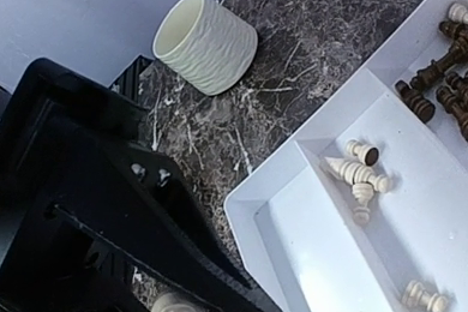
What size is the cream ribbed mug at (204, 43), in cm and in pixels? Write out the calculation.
True span: about 9.2 cm
Edge pixels: (181, 75), (230, 11)
Apparent span = sqrt((230 - 181)^2 + (75 - 11)^2) = 81 px
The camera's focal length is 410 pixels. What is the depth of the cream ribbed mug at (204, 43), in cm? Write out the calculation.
Distance from the camera = focal length * true span / apparent span = 410 * 9.2 / 81 = 46.6 cm
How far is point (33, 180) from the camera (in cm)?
11.3
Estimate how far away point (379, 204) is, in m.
0.263
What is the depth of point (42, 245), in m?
0.124
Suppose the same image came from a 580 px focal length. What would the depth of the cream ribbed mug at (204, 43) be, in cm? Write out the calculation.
Distance from the camera = focal length * true span / apparent span = 580 * 9.2 / 81 = 65.9 cm
